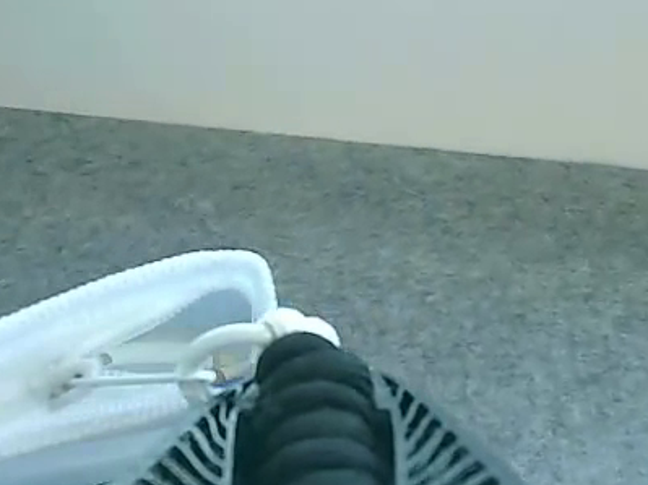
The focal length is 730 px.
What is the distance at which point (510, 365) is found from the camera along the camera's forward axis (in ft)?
1.18

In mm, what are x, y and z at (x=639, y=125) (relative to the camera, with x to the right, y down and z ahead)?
(213, -79, 484)

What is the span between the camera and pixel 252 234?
0.44 m

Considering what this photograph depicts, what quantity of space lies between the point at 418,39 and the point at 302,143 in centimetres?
11.1

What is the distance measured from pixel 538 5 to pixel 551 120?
0.265ft

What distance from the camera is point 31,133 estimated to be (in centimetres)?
53.2

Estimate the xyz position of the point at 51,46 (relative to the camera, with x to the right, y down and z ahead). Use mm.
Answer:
(-177, -128, 494)

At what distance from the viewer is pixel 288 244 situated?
433mm

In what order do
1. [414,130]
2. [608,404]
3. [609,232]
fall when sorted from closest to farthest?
[608,404], [609,232], [414,130]

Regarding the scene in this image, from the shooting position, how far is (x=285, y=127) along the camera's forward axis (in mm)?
520

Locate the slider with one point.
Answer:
[82,377]

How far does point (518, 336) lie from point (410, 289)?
6.5 centimetres

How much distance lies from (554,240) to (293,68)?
0.670 ft

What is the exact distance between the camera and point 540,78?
18.66 inches

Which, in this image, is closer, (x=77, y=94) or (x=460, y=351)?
(x=460, y=351)

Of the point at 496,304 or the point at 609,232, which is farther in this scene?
the point at 609,232

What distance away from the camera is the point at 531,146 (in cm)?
50.5

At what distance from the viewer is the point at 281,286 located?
404 mm
